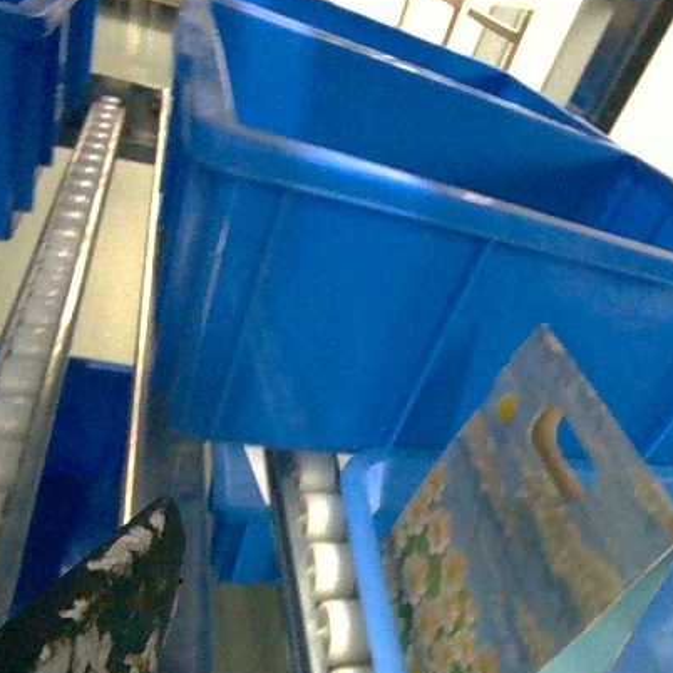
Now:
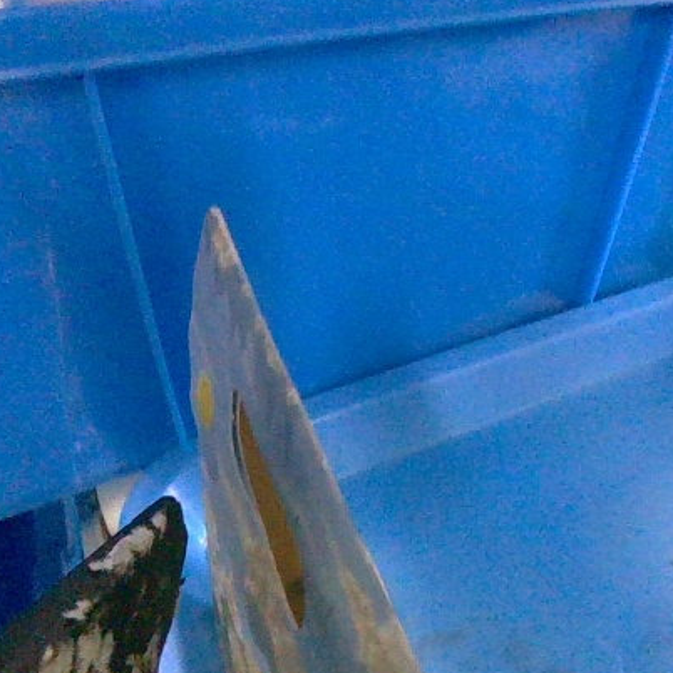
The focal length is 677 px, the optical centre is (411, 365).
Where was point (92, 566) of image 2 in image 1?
on the gripper
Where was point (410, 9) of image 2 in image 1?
[630, 266]
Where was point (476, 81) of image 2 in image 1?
[638, 309]
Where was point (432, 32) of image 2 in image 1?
[631, 279]
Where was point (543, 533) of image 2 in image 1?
hidden
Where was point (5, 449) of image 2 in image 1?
[306, 404]
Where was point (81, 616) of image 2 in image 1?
on the gripper
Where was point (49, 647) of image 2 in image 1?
on the gripper
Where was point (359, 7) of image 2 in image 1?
[609, 257]
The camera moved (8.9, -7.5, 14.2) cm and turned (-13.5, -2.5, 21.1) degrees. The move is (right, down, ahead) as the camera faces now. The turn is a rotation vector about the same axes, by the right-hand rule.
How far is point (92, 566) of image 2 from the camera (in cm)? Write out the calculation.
In image 1: it moves with the camera, so can't triangulate
Depth ≈ 8.0 cm
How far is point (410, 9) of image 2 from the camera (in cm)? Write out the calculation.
In image 1: (630, 266)
Lens distortion: small
With the camera's turn undone = (630, 266) rotated by (13.5, 2.5, -21.1) degrees = (595, 7)
Parallax in x = 595 - 410 = 185 px
Pixels from centre = 595 - 411 = 184 px
Depth = (focal length × move right - pixels from centre × move ahead) / parallax = (677 × 8.9 - 184 × 14.2) / 185 = (6025.3 - 2612.8) / 185 = 3412.5 / 185 = 18.4 cm
